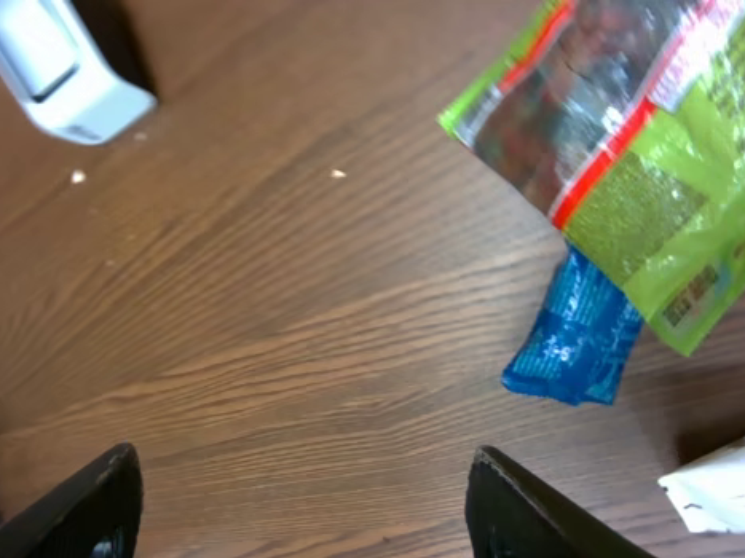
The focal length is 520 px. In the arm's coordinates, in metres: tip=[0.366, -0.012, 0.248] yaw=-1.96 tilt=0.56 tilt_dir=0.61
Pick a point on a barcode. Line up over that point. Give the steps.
Barcode: pixel (705, 279)
Spot straight below the gripper: (497, 289)
Gap right in the picture ≈ 0.094 m
Gap up in the picture ≈ 0.018 m
Picture right, in the arm's axes = (cos(yaw), sin(yaw)) = (cos(-1.96), sin(-1.96)) = (-0.379, -0.925)
Picture up, in the arm's axes = (-sin(yaw), cos(yaw)) = (0.925, -0.379)
Move = gap right × picture right + gap up × picture up = 0.094 × (-0.379, -0.925) + 0.018 × (0.925, -0.379) = (-0.019, -0.094) m
Target = tip + move = (0.366, -0.012) + (-0.019, -0.094) = (0.347, -0.106) m
Length of the move = √((-0.019)² + (-0.094)²) = 0.096 m
Lined up before the move (within 0.02 m)? 0.096 ≥ 0.02, so no
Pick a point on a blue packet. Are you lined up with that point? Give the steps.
Blue packet: pixel (567, 365)
Spot straight below the gripper: (497, 289)
Gap right in the picture ≈ 0.042 m
Gap up in the picture ≈ -0.036 m
Picture right, in the arm's axes = (cos(yaw), sin(yaw)) = (cos(-1.96), sin(-1.96)) = (-0.379, -0.925)
Picture up, in the arm's axes = (-sin(yaw), cos(yaw)) = (0.925, -0.379)
Move = gap right × picture right + gap up × picture up = 0.042 × (-0.379, -0.925) + (-0.036) × (0.925, -0.379) = (-0.049, -0.025) m
Target = tip + move = (0.366, -0.012) + (-0.049, -0.025) = (0.317, -0.037) m
Length of the move = √((-0.049)² + (-0.025)²) = 0.055 m
Lined up (within 0.02 m)? 0.055 ≥ 0.02, so no
